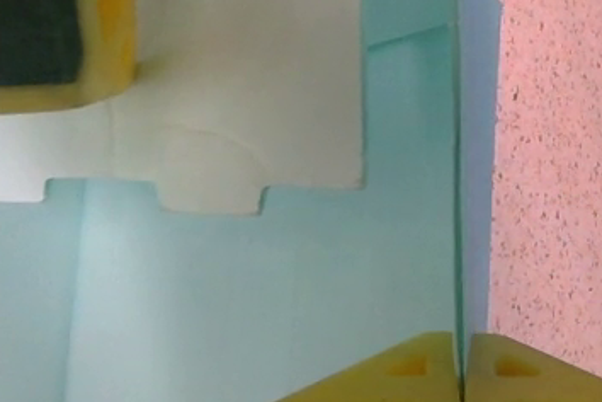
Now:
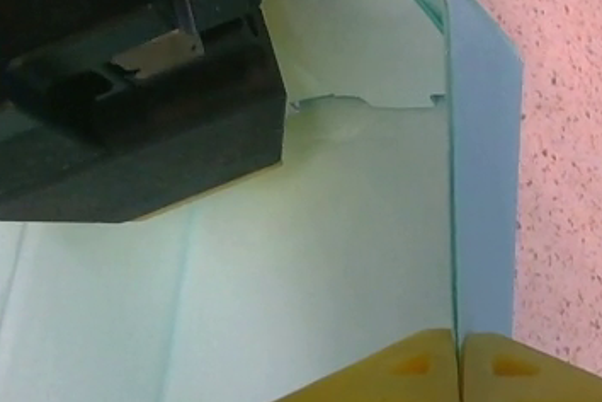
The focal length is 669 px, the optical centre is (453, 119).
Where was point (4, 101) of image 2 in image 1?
on the gripper
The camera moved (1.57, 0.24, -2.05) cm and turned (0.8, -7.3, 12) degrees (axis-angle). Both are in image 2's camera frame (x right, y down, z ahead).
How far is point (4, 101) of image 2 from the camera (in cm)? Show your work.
Match in image 1: it moves with the camera, so can't triangulate
Estimated depth ≈ 7.2 cm
